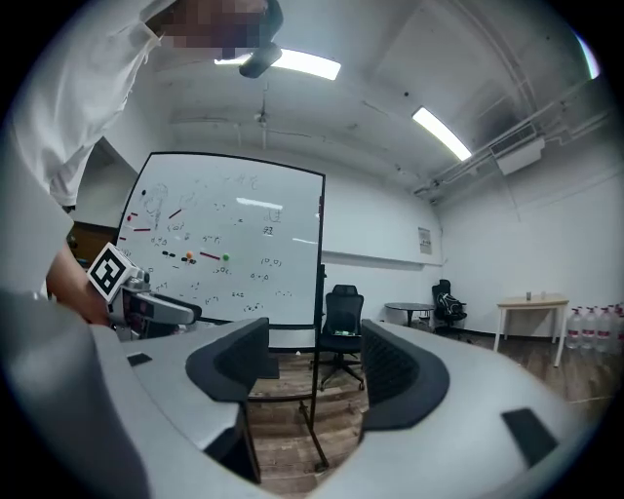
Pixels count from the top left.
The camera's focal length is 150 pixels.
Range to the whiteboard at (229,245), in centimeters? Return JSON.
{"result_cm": 68}
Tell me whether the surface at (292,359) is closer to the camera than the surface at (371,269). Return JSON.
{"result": true}
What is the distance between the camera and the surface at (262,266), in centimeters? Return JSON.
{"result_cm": 71}
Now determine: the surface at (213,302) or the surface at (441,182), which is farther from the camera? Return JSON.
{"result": "surface at (441,182)"}
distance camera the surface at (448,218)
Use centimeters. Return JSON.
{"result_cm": 282}
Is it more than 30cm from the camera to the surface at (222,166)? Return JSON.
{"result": true}
